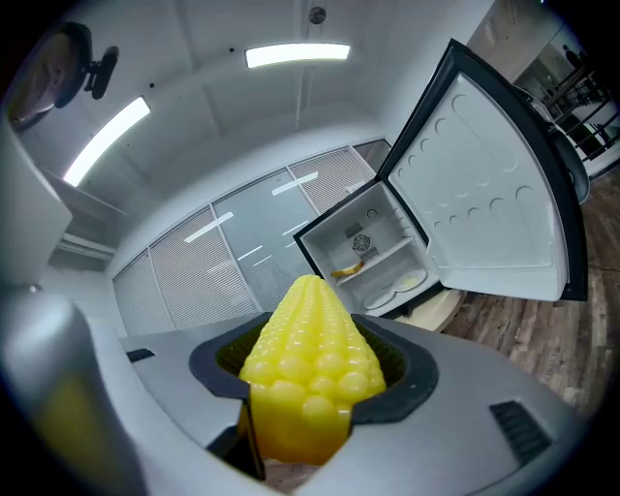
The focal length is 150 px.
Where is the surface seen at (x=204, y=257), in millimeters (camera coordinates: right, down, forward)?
(-1222, 149, 1466)

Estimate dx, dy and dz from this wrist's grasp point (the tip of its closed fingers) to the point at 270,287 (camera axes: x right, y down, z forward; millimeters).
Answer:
(-412, 394, 1351)

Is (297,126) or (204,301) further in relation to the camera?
(297,126)

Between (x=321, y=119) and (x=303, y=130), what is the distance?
47.1cm

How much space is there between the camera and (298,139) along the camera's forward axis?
1.996 metres

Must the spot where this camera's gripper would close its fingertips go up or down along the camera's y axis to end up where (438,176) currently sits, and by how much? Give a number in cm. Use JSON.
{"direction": "up", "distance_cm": 20.4}

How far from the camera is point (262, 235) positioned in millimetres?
1586

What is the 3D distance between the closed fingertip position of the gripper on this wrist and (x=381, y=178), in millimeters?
502

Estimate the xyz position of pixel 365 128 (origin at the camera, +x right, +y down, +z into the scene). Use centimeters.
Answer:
(101.2, -215.2, 220.3)

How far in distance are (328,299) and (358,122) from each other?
328.5 centimetres

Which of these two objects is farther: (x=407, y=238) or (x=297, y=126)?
(x=297, y=126)

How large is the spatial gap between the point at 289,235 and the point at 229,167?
1.370 meters

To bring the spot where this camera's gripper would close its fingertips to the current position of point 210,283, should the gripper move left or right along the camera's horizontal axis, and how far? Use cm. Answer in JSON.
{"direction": "left", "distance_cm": 110.0}

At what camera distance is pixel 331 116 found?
219.6cm

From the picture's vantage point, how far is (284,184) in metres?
1.788

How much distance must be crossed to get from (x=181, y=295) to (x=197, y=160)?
199.1 centimetres

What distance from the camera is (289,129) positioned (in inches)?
80.32

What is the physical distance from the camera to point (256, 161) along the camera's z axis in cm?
183.4

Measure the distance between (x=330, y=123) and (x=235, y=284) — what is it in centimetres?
290.8

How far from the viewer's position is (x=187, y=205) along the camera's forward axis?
5.213 feet

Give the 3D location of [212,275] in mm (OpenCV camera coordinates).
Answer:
(-1090, 347, 1426)

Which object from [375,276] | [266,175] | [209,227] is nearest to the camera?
[375,276]

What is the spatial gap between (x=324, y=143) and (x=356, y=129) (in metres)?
0.800

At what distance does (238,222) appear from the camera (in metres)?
1.603

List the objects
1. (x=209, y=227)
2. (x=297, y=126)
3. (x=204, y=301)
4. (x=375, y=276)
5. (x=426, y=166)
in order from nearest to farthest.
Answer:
1. (x=426, y=166)
2. (x=375, y=276)
3. (x=204, y=301)
4. (x=209, y=227)
5. (x=297, y=126)

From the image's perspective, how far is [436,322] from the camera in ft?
1.044

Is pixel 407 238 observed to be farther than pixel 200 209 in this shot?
No
